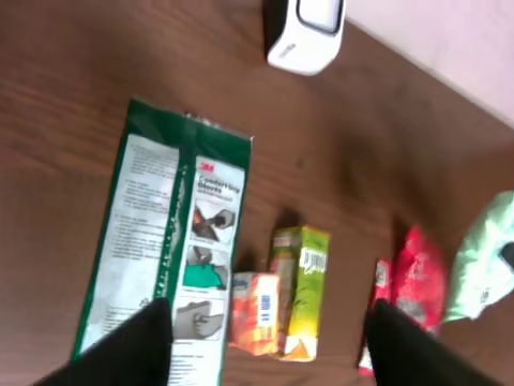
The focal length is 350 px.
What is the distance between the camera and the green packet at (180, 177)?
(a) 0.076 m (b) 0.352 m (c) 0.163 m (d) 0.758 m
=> (b) 0.352 m
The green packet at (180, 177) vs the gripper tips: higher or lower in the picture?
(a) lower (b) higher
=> (b) higher
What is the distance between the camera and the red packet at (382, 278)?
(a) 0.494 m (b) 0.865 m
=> (a) 0.494 m
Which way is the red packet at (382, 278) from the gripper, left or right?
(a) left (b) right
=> (b) right
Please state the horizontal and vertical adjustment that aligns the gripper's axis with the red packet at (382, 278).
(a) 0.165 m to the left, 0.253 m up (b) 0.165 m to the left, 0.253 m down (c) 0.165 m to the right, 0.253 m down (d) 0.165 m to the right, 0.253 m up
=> (c) 0.165 m to the right, 0.253 m down
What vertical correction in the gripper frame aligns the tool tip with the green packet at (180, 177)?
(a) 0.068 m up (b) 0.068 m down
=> (b) 0.068 m down
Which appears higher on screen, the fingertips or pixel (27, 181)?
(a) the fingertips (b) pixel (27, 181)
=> (b) pixel (27, 181)
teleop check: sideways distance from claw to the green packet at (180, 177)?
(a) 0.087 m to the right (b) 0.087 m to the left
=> (b) 0.087 m to the left
